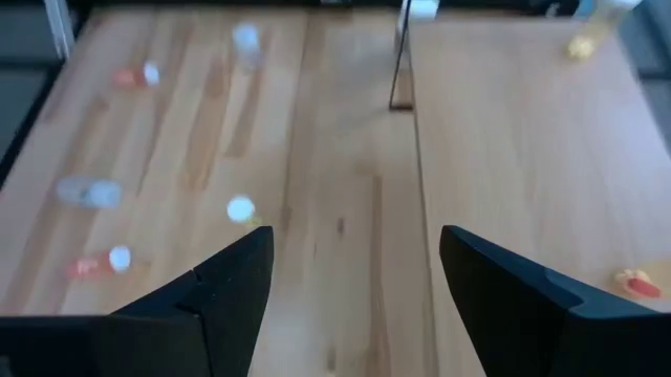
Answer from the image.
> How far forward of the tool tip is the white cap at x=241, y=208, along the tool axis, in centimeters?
28.2 centimeters.
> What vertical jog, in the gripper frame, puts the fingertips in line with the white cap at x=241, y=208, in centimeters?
11.7 centimeters down.
